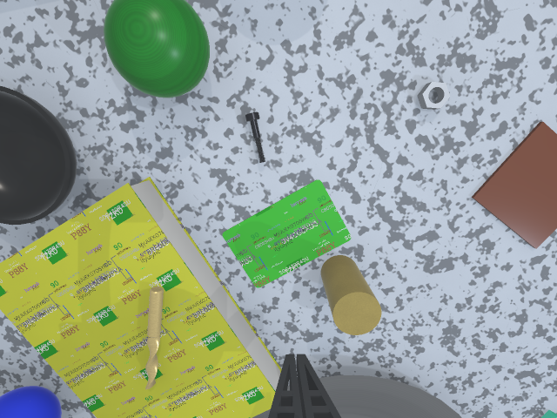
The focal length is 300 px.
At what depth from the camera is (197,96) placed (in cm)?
20.6

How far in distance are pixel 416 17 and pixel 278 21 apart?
0.090m

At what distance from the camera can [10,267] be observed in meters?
0.202

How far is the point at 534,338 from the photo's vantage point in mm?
248

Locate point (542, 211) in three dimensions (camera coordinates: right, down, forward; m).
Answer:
(0.196, 0.002, 0.220)

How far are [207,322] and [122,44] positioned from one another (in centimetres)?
17.6

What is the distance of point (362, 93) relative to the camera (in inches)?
8.06

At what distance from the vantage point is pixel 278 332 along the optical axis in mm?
249

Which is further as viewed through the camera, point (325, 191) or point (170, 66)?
point (325, 191)

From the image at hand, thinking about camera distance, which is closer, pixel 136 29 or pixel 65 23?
pixel 136 29

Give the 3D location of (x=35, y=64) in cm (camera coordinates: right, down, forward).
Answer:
(-16.6, -9.8, 20.2)

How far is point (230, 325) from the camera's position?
0.217 m

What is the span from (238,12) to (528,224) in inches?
10.09

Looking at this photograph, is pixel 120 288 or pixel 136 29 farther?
pixel 120 288

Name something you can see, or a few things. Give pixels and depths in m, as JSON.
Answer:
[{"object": "tile", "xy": [526, 187], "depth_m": 0.216}, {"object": "bolt", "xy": [256, 133], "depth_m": 0.205}, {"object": "ball", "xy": [157, 45], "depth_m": 0.149}, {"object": "nut", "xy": [440, 98], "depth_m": 0.200}, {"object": "cylinder", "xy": [350, 296], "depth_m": 0.177}, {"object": "book", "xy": [106, 314], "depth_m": 0.210}]

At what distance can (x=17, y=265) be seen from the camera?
20.2 cm

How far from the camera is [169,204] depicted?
224 millimetres

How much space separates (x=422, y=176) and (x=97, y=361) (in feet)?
0.902
